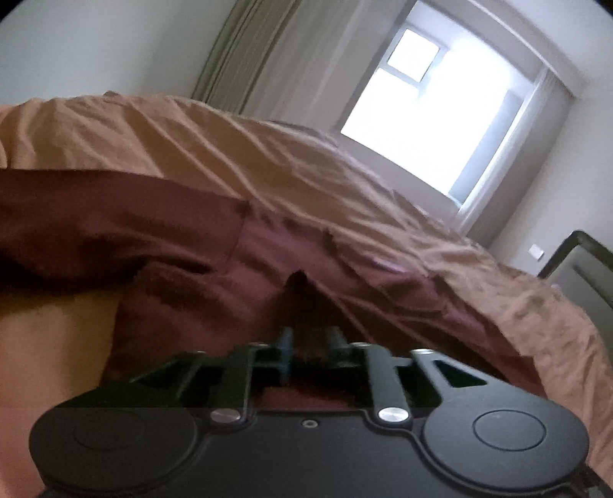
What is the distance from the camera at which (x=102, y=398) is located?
0.181ft

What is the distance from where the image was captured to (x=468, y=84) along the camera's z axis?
2.413 metres

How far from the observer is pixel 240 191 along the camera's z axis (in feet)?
1.052

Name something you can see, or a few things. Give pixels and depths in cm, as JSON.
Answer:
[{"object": "maroon garment", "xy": [184, 230], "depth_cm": 19.1}, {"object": "orange bedsheet", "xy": [215, 142], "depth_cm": 37.6}]

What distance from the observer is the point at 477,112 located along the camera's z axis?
2.539 m

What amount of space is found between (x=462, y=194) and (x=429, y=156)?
570mm

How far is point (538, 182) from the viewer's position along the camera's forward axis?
1.985 m

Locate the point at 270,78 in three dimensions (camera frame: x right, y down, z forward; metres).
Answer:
(-0.348, -1.591, 2.087)

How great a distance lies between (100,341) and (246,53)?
105.36 inches

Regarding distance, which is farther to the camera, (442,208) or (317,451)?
(442,208)

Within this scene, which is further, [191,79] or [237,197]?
[191,79]

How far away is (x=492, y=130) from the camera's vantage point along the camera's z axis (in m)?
2.456

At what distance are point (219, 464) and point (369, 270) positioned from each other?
272 millimetres

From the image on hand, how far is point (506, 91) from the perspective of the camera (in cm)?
224.3

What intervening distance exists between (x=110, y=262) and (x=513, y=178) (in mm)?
2923

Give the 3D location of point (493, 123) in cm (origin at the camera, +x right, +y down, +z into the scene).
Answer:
(202.6, -153.8, 242.3)

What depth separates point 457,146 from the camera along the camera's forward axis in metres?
2.785

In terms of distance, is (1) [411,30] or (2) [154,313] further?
(1) [411,30]
